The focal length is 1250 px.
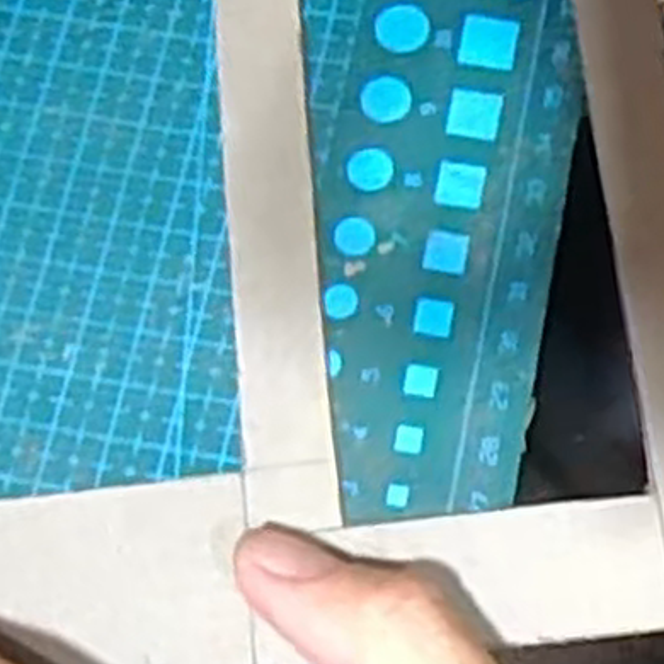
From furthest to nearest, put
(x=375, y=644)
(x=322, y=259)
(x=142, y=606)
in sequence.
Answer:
(x=322, y=259), (x=142, y=606), (x=375, y=644)

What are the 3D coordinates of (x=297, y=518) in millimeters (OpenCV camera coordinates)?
(-6, 31, 210)

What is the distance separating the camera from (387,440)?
21.5cm

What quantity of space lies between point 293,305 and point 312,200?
0.070 ft

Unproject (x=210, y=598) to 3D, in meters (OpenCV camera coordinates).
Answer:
(-0.020, 0.044, 0.207)

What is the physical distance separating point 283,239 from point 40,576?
2.79 inches

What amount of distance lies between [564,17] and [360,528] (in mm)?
107

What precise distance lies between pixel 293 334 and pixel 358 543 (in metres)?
0.039

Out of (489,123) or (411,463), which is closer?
(411,463)

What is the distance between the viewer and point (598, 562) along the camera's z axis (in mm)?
203

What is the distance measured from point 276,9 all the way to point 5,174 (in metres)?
0.060

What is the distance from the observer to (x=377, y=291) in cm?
22.6

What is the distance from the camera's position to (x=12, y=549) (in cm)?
21.3

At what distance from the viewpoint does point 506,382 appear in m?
0.217

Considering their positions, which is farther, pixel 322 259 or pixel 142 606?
pixel 322 259

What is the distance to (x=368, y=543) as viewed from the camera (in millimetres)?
208

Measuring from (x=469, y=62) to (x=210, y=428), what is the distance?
0.282 ft

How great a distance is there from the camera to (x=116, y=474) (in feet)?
0.716

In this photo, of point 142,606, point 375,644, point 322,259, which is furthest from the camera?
point 322,259

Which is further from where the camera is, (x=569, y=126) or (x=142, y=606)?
(x=569, y=126)

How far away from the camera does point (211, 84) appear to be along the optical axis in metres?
0.243

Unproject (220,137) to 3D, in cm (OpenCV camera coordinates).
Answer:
(-2.1, -3.6, 23.9)

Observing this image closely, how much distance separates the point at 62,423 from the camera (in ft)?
0.729
